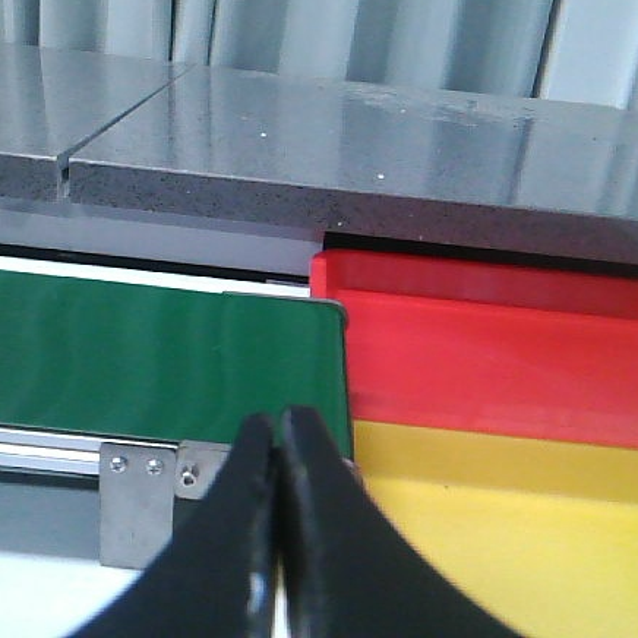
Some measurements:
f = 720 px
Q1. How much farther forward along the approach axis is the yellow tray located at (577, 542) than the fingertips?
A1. ~20.1 cm

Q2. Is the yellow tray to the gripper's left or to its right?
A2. right

